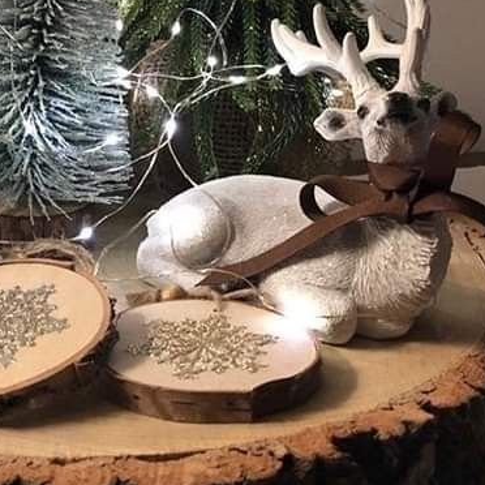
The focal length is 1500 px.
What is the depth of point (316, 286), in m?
0.601
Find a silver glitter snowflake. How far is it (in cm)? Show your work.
Pixel: (204, 346)
Endpoints: (128, 346), (273, 343)
Apparent size = √((273 - 128)² + (346 - 343)²) = 145 px
True size ≈ 5.6 cm
Distance = focal length · true size / apparent size = 1500 · 5.6 / 145 = 57.9 cm
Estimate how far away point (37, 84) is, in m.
0.682
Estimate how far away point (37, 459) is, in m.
0.526
